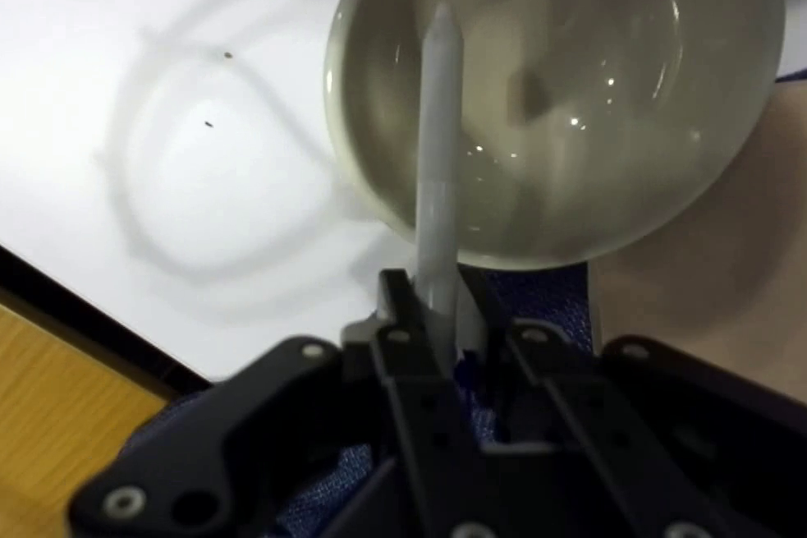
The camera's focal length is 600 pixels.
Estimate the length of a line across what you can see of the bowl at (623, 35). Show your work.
Physical span ≈ 13.0 cm
Opposite edges: (326, 108), (763, 108)
Span in pixels = 763 − 326 = 437 px
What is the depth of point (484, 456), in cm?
8.8
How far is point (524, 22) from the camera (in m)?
0.210
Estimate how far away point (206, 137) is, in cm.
25.7
